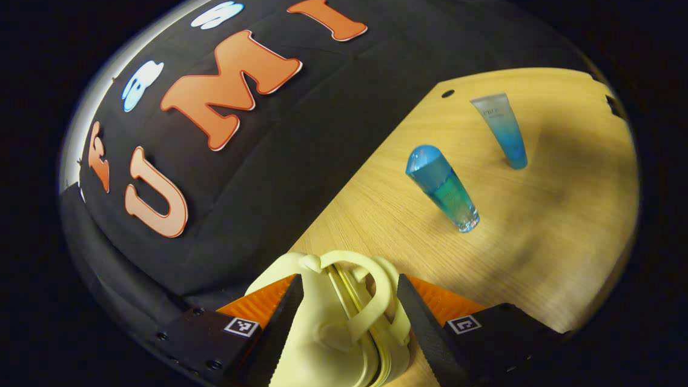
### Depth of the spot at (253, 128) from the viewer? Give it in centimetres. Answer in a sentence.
The camera sees the spot at (253, 128) at a depth of 50.3 centimetres.

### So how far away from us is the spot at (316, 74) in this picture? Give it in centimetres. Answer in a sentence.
From the viewpoint of this photo, the spot at (316, 74) is 50.6 centimetres away.

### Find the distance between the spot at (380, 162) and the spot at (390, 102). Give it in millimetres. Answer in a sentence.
The direct distance between the spot at (380, 162) and the spot at (390, 102) works out to 271 millimetres.

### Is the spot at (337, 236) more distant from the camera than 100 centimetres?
no

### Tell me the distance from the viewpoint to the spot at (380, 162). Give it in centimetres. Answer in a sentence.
The camera sees the spot at (380, 162) at a depth of 58.0 centimetres.

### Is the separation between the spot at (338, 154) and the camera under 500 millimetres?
no

